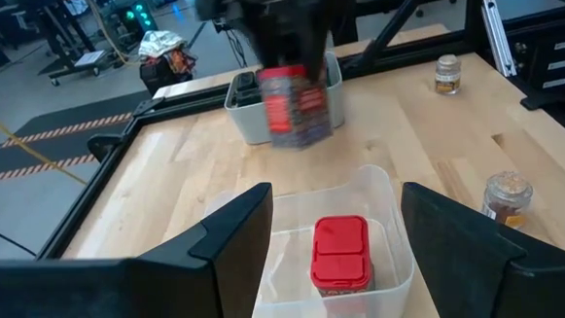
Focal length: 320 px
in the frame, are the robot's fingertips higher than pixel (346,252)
Yes.
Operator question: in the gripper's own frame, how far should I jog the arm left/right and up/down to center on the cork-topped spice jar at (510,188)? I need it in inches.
Move 7.5 in right and 3.5 in down.
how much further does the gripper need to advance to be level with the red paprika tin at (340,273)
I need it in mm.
Still 101 mm.
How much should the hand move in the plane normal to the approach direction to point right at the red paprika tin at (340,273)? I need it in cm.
It's 1.7 cm right and 12.2 cm down in the gripper's frame.
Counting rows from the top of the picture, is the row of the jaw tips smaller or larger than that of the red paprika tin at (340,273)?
The row number is smaller for the jaw tips.
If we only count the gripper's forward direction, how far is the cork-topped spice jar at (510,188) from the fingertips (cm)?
About 17.9 cm along the axis.
